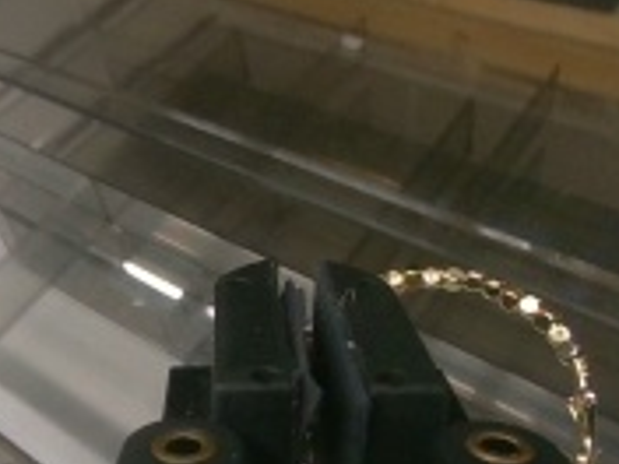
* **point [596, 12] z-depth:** 24.4 cm
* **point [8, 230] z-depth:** 27.4 cm
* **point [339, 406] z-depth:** 8.3 cm
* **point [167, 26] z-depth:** 29.5 cm
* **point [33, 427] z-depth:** 24.3 cm
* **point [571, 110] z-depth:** 26.1 cm
